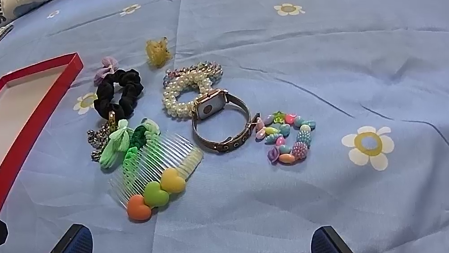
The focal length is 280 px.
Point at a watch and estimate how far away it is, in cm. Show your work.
Location: (207, 105)
Opposite edges: (194, 101), (245, 140)
Span in pixels = √((245 - 194)² + (140 - 101)²) = 64 px
True span ≈ 6.1 cm
Depth = focal length × true span / span in pixels = 280 × 6.1 / 64 = 26.7 cm
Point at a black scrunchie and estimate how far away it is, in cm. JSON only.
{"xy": [127, 79], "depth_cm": 31.9}
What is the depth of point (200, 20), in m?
0.421
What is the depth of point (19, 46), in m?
0.599
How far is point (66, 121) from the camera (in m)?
0.326
